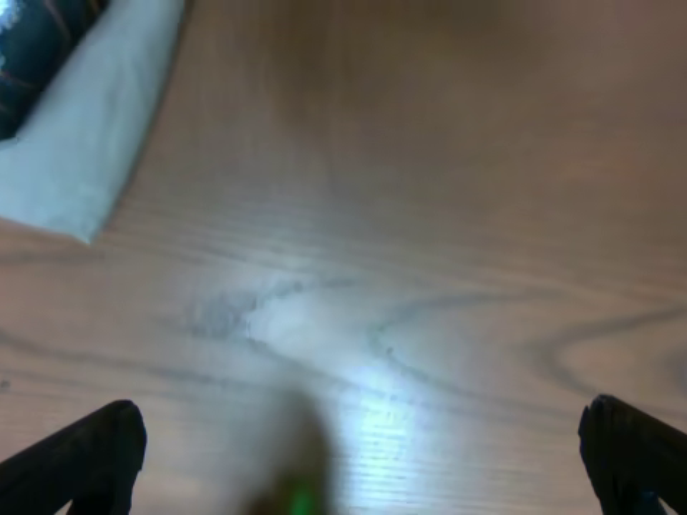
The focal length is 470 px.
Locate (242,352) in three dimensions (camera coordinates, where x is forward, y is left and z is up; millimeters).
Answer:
(293, 63, -59)

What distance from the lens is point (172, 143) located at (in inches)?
10.37

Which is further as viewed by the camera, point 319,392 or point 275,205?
point 319,392

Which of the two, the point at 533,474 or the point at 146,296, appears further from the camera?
the point at 533,474

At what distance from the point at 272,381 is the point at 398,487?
117mm

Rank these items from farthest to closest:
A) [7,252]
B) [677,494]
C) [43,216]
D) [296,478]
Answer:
[296,478] → [7,252] → [43,216] → [677,494]

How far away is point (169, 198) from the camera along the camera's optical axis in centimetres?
27.0

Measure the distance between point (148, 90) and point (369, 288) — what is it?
16.2 centimetres

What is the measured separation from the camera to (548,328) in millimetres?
292

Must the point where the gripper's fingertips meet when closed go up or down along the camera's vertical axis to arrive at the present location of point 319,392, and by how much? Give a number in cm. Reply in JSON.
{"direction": "down", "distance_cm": 5.3}

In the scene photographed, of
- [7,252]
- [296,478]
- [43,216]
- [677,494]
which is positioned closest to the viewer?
[677,494]

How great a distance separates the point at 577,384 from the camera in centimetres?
30.2

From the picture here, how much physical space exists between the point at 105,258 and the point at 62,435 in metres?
0.225

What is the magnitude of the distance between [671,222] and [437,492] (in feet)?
0.773

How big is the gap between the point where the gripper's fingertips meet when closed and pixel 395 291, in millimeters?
192

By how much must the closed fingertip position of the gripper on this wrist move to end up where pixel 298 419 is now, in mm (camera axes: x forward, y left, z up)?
(209, 33, -72)

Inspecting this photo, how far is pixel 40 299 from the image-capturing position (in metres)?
0.283

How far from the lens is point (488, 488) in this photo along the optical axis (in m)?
0.319

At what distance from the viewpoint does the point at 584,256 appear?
28.1 centimetres

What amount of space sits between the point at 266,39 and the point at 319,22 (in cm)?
3.0

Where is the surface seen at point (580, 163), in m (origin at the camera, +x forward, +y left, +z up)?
(0.268, -0.140, 0.056)

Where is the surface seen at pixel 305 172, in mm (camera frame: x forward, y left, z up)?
(268, 21, 49)

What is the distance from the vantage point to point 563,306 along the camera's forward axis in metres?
0.289

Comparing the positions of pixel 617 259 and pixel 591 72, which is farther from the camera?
pixel 617 259

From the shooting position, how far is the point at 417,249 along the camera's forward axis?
0.279m

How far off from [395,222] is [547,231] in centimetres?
9.3

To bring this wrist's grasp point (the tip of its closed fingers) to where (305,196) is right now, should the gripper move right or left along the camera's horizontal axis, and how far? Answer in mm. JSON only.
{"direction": "left", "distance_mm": 25}
